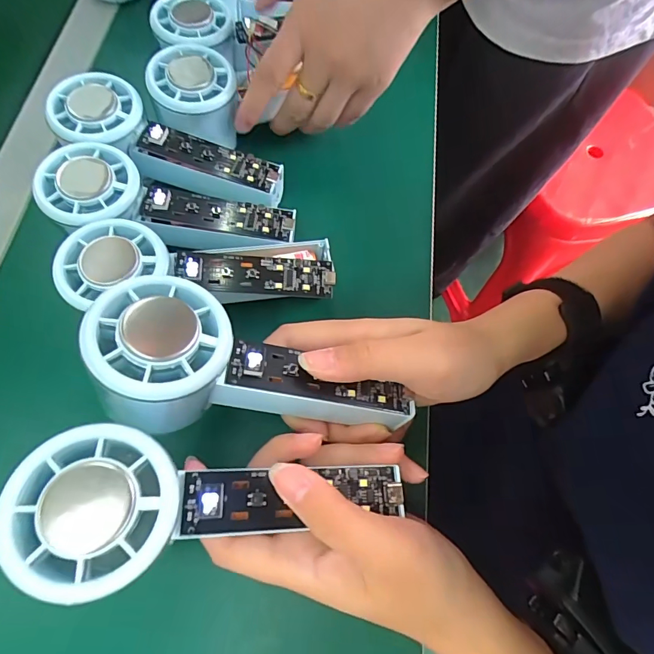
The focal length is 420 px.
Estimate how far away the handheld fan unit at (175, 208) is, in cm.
27.6
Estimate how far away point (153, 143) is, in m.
0.270
